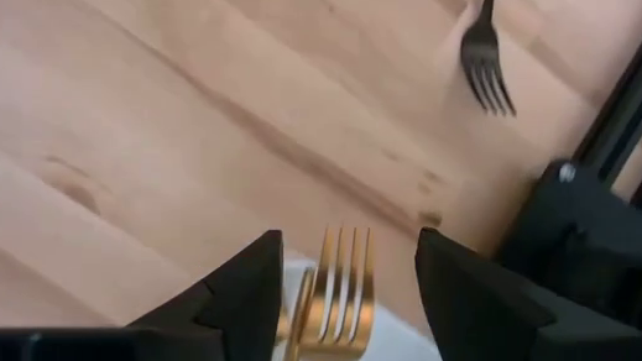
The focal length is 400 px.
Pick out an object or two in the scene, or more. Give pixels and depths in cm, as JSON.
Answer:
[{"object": "all-gold fork", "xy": [338, 284], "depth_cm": 15.9}]

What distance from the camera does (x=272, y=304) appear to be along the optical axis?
89mm

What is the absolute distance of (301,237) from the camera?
23.7 cm

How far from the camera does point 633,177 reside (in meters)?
0.265

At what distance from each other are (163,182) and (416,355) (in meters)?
0.183

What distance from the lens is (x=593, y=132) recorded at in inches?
10.47

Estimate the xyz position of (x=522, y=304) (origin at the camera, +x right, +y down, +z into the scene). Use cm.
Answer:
(3.3, 2.0, 6.6)

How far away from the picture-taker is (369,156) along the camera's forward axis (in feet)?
0.799

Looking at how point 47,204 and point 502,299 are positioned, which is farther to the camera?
point 47,204

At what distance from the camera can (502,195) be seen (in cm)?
25.9

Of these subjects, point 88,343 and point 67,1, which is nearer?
point 88,343

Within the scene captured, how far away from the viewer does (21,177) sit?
21.1 cm

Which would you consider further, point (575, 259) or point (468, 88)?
point (468, 88)

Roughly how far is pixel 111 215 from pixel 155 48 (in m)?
0.096

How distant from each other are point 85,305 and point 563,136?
0.309m

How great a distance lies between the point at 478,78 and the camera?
0.253m

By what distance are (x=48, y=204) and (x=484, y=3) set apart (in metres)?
0.284

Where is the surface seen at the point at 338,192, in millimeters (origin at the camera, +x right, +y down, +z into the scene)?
(10, 7, 241)
